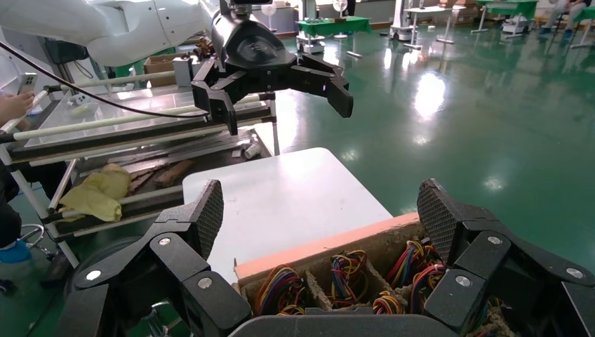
point-to-point distance the surface at (264, 211)–the white table at (281, 197) (centimeters): 8.0
dist the surface at (328, 250) to the surface at (270, 240) (centimeters): 39.7
the surface at (80, 137) camera depth (centimeters): 116.0
